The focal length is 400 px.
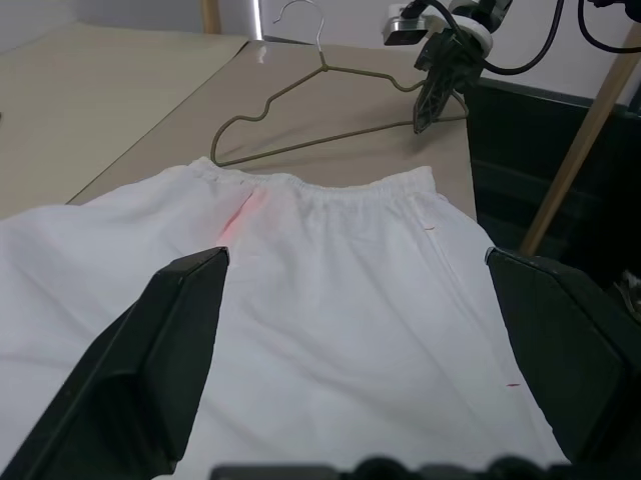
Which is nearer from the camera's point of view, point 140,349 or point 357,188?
point 140,349

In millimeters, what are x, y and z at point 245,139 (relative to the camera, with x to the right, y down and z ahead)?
(-95, -128, 499)

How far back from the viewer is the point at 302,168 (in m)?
0.46

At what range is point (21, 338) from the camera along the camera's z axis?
269 millimetres

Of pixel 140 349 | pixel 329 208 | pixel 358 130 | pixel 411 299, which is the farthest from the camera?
pixel 358 130

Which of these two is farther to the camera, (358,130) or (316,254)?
(358,130)

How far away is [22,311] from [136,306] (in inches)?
11.26

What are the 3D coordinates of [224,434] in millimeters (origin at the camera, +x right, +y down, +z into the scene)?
(-56, 113, 228)

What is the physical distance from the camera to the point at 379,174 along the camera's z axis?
44.7 centimetres

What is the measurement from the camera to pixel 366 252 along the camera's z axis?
0.34 m

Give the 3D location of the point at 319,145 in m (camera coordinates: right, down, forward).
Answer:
(-0.002, -0.117, 0.486)

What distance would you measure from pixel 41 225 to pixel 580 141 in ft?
2.89

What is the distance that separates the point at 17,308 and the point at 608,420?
350 mm

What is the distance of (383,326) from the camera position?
0.926 feet

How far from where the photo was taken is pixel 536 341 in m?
0.08

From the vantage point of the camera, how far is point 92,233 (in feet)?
1.15

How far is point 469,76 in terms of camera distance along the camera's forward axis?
426 mm

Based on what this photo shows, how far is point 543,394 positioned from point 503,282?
28 millimetres

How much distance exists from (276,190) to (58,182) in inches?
10.06

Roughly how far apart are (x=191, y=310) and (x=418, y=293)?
0.25 m

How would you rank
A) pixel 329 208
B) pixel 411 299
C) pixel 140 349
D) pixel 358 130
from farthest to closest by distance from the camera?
pixel 358 130, pixel 329 208, pixel 411 299, pixel 140 349

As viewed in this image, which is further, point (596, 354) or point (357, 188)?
point (357, 188)

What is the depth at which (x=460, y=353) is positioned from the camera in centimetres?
27.1
